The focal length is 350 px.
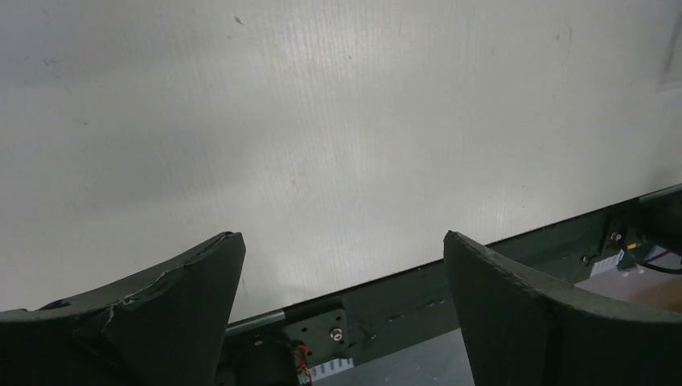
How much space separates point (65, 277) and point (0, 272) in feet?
0.130

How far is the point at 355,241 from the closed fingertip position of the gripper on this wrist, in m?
0.212

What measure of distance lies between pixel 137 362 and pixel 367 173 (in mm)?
269

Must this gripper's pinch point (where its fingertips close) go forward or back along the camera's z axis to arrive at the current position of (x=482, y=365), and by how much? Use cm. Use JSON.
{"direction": "back", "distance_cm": 4.2}

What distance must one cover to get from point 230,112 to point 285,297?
0.640 feet

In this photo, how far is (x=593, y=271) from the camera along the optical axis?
0.547m

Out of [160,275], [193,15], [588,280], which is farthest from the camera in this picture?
[588,280]

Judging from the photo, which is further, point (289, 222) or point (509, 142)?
point (509, 142)

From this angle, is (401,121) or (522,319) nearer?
(522,319)

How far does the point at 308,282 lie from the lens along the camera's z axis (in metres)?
0.362

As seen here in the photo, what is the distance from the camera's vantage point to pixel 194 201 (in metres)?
0.286

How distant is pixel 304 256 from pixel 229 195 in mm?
98

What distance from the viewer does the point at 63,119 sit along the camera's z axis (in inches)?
9.12

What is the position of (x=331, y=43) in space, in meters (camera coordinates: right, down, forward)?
(-0.011, -0.118, 0.267)

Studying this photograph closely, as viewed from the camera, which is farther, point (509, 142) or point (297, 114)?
point (509, 142)

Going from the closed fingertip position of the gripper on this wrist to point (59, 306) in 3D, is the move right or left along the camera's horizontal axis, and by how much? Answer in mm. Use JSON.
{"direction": "left", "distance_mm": 57}

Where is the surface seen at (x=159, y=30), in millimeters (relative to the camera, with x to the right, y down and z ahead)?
(-123, -110, 228)

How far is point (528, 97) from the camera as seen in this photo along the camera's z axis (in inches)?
13.95

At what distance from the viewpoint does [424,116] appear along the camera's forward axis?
12.69 inches

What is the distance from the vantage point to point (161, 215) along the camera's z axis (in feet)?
0.925

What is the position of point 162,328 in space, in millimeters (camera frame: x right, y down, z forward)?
(-45, 32, 85)

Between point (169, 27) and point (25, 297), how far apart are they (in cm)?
24.2

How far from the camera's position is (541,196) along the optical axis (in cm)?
42.6

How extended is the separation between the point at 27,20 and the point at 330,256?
0.932 feet

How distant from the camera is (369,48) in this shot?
0.279 m

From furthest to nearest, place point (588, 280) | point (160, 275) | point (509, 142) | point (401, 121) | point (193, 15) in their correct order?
point (588, 280)
point (509, 142)
point (401, 121)
point (193, 15)
point (160, 275)

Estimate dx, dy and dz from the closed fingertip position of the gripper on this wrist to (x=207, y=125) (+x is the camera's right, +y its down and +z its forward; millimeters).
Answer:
(-104, -73, 114)
